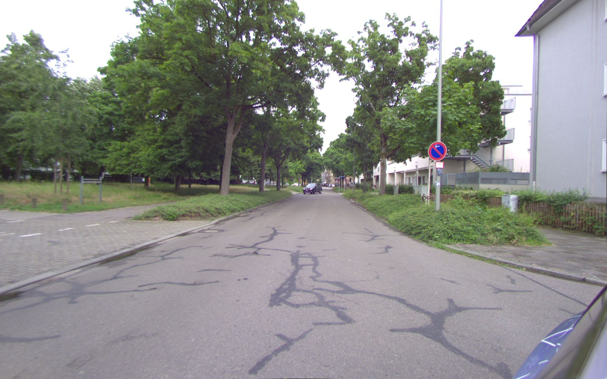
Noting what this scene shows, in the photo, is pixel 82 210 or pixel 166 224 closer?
pixel 166 224

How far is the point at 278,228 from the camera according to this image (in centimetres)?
1039

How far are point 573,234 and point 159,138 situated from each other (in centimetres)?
2290

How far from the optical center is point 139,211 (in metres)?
13.6

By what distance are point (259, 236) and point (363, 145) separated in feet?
93.1

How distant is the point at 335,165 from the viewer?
62.9m

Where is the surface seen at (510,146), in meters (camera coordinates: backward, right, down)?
(-33.00, 22.20, -4.04)

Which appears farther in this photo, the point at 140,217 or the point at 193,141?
the point at 193,141

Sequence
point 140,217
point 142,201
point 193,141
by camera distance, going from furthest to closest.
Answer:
point 193,141
point 142,201
point 140,217

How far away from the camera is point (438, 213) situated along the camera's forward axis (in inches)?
379

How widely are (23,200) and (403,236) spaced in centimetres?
1532

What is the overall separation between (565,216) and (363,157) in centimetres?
2693

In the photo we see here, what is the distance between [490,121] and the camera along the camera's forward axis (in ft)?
66.1

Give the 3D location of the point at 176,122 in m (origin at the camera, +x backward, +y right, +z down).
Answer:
(-25.04, -9.79, -4.89)

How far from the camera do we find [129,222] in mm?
10564

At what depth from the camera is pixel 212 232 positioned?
9.73 m

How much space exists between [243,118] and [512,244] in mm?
15824

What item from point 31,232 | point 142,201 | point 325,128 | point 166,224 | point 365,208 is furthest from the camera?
point 325,128

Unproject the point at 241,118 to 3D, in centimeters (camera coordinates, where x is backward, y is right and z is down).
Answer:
(-1851, -344, -382)

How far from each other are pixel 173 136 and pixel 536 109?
76.0ft

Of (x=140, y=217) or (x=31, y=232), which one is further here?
(x=140, y=217)

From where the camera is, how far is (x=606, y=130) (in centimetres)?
1307

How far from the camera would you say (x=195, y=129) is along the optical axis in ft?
71.8
